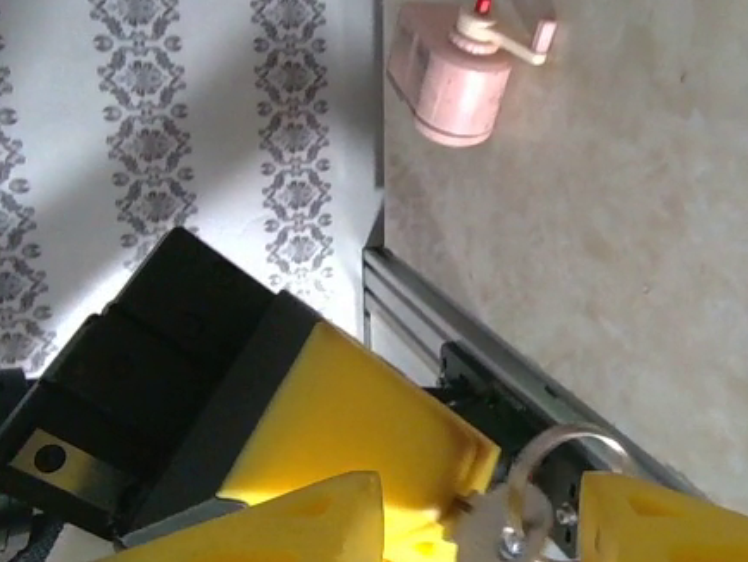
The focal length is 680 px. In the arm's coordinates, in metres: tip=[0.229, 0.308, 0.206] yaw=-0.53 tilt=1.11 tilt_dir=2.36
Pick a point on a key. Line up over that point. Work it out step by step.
Key: at (498, 555)
Spot straight below the gripper: (518, 493)
Error right in the picture ≈ 0.000 m
Error up in the picture ≈ -0.009 m
Picture right, in the arm's axes = (cos(yaw), sin(yaw)) = (cos(-0.53), sin(-0.53)) = (0.863, -0.506)
Picture up, in the arm's axes = (-sin(yaw), cos(yaw)) = (0.506, 0.863)
Move = error right × picture right + error up × picture up = 0.000 × (0.863, -0.506) + (-0.009) × (0.506, 0.863) = (-0.005, -0.008) m
Goal = tip + move = (0.229, 0.308) + (-0.005, -0.008) = (0.224, 0.300) m
Length of the move = √((-0.005)² + (-0.008)²) = 0.009 m
Lined up already (within 0.02 m)? 0.009 < 0.02, so yes
